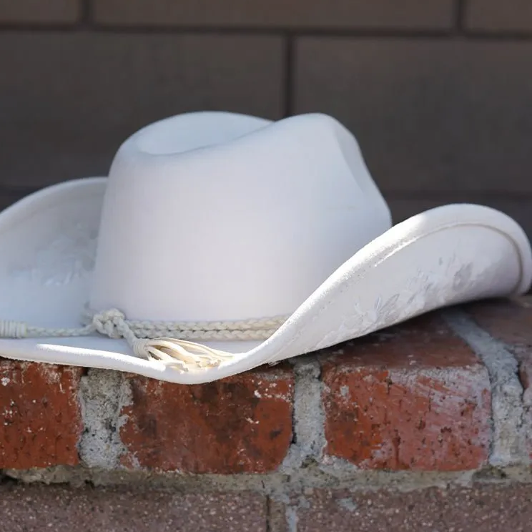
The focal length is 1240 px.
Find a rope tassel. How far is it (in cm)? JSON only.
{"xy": [180, 354], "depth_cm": 65.1}
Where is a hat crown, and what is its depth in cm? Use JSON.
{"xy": [232, 216], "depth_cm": 68.1}
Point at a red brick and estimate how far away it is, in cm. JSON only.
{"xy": [211, 424], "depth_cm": 66.3}
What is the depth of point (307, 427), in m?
0.664
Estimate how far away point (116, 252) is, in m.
0.712
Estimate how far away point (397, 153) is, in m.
1.491
